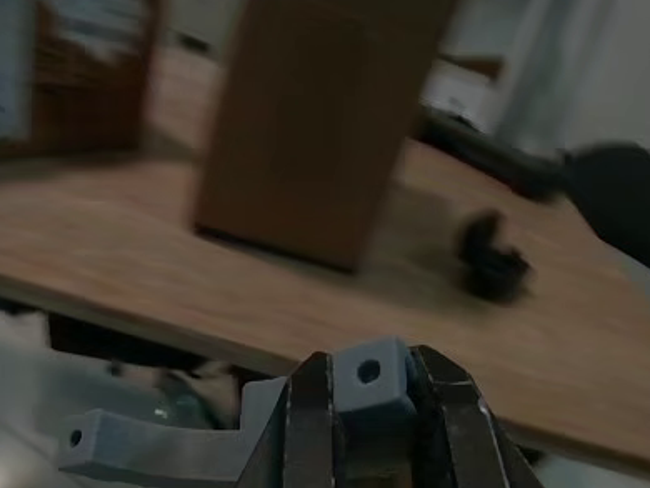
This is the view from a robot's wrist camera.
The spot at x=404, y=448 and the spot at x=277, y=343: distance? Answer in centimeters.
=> 27.3 centimeters
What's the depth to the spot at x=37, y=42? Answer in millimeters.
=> 474 millimeters
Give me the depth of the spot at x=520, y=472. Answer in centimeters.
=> 7.8 centimeters
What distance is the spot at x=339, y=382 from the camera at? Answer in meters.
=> 0.095 meters
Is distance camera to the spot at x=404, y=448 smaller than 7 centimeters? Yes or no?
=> no
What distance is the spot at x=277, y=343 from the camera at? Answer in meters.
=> 0.367 meters
